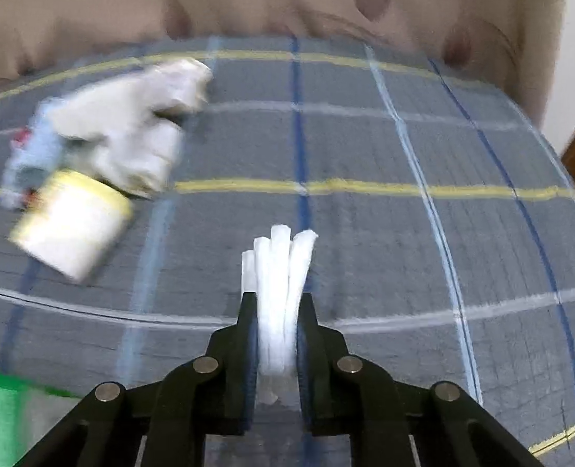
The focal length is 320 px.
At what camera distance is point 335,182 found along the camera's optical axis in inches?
9.75

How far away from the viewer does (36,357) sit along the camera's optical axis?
152mm

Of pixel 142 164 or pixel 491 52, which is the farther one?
pixel 491 52

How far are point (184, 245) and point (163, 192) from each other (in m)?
0.055

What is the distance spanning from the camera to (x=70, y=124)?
0.182 m

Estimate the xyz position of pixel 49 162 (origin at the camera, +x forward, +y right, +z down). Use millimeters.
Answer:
(185, -175, -51)

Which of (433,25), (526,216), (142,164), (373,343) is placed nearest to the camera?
(373,343)

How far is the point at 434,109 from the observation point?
0.322 metres

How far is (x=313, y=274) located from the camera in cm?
20.1

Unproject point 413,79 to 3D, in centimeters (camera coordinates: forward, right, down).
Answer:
(35.7, 16.4, -19.7)

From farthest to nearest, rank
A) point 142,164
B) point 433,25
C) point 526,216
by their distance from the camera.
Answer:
point 433,25 → point 526,216 → point 142,164

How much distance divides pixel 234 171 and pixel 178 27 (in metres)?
0.273

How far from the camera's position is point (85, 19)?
0.310m

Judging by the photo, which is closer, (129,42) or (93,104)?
(93,104)

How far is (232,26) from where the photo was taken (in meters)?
0.359

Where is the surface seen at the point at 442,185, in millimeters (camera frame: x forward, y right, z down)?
(252, 135, -41)

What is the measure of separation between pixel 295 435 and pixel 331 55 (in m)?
0.404

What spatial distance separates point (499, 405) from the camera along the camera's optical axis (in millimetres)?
147

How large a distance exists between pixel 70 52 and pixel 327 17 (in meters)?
0.388

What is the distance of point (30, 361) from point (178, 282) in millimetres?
123

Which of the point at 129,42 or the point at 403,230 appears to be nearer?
the point at 403,230

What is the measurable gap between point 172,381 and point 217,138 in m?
0.239

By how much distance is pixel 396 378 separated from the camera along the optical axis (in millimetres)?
164
